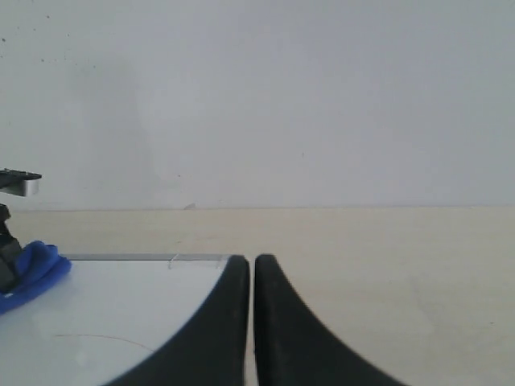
TCP centering move for the whiteboard at (86,331) - 178 mm left and 233 mm down
the whiteboard at (86,331) along-axis distance ahead of gripper - 244 mm
